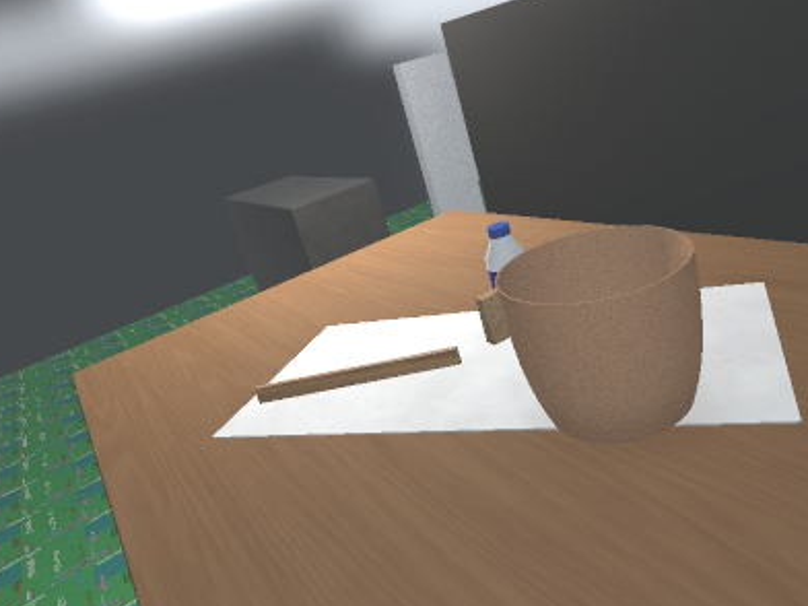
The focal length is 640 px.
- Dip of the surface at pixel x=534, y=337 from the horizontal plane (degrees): 88
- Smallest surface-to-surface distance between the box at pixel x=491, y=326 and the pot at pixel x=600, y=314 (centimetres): 12.7
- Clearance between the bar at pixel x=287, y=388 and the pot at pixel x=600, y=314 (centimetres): 14.0
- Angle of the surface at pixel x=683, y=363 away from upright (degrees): 8
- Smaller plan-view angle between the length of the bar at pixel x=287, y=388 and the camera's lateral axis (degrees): 9
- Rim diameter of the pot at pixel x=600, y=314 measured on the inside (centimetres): 18.2
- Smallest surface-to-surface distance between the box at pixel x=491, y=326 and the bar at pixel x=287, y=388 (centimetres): 4.8
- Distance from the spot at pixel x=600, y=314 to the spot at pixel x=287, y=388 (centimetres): 48.0
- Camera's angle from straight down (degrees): 70
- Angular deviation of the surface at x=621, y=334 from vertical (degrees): 1
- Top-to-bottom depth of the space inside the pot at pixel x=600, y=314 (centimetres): 14.8
